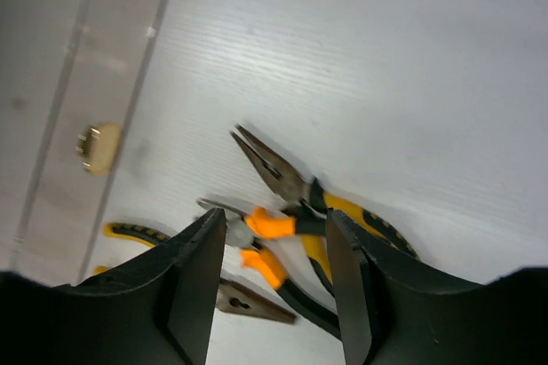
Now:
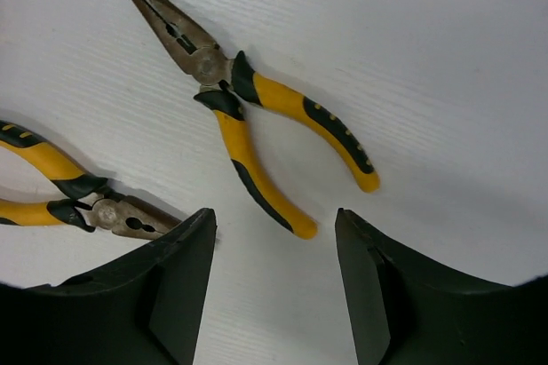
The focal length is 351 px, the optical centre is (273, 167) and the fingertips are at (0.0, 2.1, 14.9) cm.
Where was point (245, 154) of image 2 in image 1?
[319, 253]
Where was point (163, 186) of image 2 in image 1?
[257, 275]
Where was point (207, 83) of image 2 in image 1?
[290, 200]
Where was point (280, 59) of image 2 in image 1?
[344, 180]
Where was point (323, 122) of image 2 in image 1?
[379, 228]
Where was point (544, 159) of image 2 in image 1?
out of view
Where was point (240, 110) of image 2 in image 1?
[314, 220]
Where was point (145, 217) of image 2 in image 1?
[244, 298]
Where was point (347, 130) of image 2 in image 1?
[399, 234]
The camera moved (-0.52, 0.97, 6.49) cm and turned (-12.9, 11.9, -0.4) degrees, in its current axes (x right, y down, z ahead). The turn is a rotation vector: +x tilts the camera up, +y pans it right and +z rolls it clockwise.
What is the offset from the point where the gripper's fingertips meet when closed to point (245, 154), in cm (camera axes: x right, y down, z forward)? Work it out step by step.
In image 1: (319, 253)
Lens distortion: small
Corrected for the turn = (319, 253) rotated by (12.9, -11.9, 0.4) degrees = (245, 172)
Disparity in y = 172 - 154 = 18 px
Pixels from centre = 172 - 167 = 5 px
Depth = (focal length × move down - pixels from centre × move ahead) / disparity = (351 × 0.97 - 5 × 6.49) / 18 = (340.47 - 32.45) / 18 = 308.02 / 18 = 17.1 cm
Right of the camera = (x - centre x) × depth / focal length = (245 - 273) × 17.1 / 351 = -1.4 cm
Down from the camera = (y - centre y) × depth / focal length = (154 - 167) × 17.1 / 351 = -0.6 cm
Offset = (right, down, depth) - fingertips = (-1.4, -0.6, 17.1) - (0.0, 2.1, 14.9) = (-1.4, -2.7, 2.2) cm
Is that point where the fingertips would close? no
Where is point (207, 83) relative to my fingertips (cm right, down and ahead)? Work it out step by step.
In image 1: (290, 200)
Lens distortion: small
Corrected for the turn = (290, 200) rotated by (12.9, -11.9, 0.4) degrees = (216, 120)
Disparity in y = 120 - 83 = 37 px
Pixels from centre = 120 - 167 = -47 px
Depth = (focal length × move down - pixels from centre × move ahead) / disparity = (351 × 0.97 - (-47) × 6.49) / 37 = (340.47 - (-305.03)) / 37 = 645.5 / 37 = 17.4 cm
Right of the camera = (x - centre x) × depth / focal length = (207 - 273) × 17.4 / 351 = -3.3 cm
Down from the camera = (y - centre y) × depth / focal length = (83 - 167) × 17.4 / 351 = -4.2 cm
Offset = (right, down, depth) - fingertips = (-3.3, -4.2, 17.4) - (0.0, 2.1, 14.9) = (-3.3, -6.3, 2.5) cm
Is that point where the fingertips would close? no
